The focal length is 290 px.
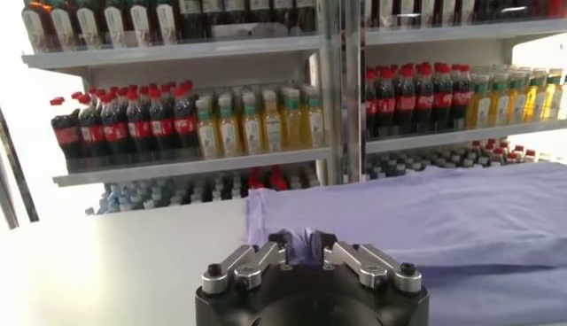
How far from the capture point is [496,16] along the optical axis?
1020mm

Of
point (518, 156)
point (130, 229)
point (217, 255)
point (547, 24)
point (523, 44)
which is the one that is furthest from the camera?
point (523, 44)

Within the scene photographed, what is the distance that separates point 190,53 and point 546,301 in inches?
36.66

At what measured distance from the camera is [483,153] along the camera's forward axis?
3.992ft

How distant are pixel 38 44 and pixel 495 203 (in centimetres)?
117.5

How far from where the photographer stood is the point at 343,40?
836 millimetres

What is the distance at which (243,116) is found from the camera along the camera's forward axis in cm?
97.6

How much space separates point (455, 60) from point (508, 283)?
4.624 feet

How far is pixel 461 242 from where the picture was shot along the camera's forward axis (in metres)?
0.310

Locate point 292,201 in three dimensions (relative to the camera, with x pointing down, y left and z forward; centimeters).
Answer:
(4.9, -1.4, 42.4)

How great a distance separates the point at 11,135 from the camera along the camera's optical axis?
79.9 cm

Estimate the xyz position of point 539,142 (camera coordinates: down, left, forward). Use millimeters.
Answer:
(-113, -1141, 1292)

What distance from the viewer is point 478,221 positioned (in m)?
0.341

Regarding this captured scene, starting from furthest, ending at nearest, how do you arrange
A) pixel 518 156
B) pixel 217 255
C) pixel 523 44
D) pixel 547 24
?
1. pixel 523 44
2. pixel 518 156
3. pixel 547 24
4. pixel 217 255

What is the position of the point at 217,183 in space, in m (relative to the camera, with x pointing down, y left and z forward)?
(0.064, 0.261, 1.160)

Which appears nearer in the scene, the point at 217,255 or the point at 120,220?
the point at 217,255

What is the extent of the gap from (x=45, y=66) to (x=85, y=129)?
206mm

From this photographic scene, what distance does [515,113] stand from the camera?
3.516 ft

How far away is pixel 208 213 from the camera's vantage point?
1.357 ft

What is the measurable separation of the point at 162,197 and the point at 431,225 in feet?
3.136

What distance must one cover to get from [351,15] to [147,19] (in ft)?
1.954

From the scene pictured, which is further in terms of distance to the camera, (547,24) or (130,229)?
(547,24)
